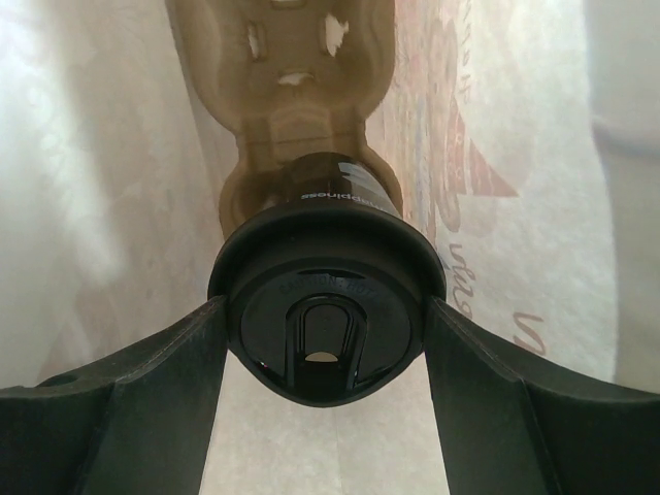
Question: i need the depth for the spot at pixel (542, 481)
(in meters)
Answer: about 0.07 meters

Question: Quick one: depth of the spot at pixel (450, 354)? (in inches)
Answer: about 4 inches

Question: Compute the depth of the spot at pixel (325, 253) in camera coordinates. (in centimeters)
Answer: about 13 centimeters

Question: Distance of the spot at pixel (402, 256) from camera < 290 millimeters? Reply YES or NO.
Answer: YES

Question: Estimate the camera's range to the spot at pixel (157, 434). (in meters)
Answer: about 0.08 meters

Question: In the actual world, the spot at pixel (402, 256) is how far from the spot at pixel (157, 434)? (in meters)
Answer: about 0.09 meters

